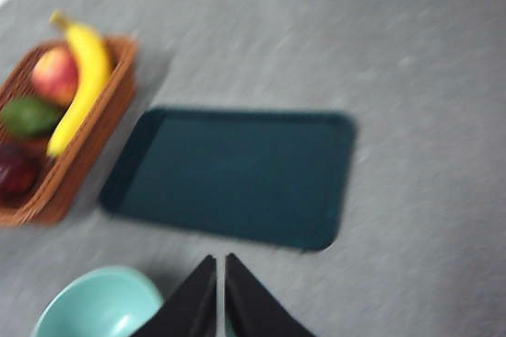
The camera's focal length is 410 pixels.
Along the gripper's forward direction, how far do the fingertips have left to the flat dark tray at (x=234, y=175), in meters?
~0.304m

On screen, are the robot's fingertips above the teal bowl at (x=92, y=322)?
yes

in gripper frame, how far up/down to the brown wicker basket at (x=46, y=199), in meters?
0.113m down

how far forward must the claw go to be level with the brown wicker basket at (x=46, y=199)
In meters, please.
~0.286m

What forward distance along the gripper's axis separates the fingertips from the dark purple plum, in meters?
~0.347m

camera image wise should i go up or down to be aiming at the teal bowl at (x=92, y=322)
down

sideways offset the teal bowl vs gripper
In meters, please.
0.115m to the left

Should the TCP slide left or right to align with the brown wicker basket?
left

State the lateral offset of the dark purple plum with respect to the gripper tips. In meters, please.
0.246m to the left

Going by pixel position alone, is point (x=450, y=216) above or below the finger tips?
above

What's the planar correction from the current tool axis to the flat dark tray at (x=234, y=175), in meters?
0.017m to the right, then 0.094m down

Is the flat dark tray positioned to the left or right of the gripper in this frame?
right

